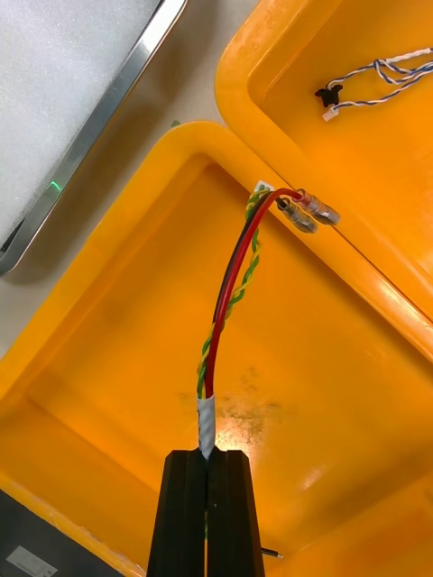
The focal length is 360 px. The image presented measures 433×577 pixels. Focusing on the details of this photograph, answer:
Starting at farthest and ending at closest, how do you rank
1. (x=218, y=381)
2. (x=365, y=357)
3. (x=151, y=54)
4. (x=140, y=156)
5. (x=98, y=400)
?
1. (x=98, y=400)
2. (x=218, y=381)
3. (x=365, y=357)
4. (x=140, y=156)
5. (x=151, y=54)

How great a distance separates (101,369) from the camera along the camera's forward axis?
11.69 inches

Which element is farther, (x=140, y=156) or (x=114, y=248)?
(x=140, y=156)

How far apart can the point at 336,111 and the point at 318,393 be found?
0.659 ft

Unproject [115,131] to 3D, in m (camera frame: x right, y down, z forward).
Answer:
(-0.062, -0.104, 0.235)

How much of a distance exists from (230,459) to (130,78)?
0.19 meters

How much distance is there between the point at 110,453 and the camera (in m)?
0.33

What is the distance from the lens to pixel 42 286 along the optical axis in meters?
0.28

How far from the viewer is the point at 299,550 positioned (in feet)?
1.12

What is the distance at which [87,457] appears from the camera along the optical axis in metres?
0.32

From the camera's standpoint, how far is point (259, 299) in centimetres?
26.0

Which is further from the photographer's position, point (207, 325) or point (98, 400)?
point (98, 400)

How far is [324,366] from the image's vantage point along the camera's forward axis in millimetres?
271

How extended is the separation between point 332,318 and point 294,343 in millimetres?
34

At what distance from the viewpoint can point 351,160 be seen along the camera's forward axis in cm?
22.0

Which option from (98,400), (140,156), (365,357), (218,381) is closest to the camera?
(140,156)

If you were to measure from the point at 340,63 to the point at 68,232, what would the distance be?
0.21 meters

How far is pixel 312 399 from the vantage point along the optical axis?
0.28m

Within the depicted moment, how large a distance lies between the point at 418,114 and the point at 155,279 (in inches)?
7.77

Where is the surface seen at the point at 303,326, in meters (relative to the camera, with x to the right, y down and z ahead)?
(0.070, 0.028, 0.262)

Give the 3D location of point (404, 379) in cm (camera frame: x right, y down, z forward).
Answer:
(14.8, 6.9, 26.7)

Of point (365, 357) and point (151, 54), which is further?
point (365, 357)

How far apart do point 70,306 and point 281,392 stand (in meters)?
0.17
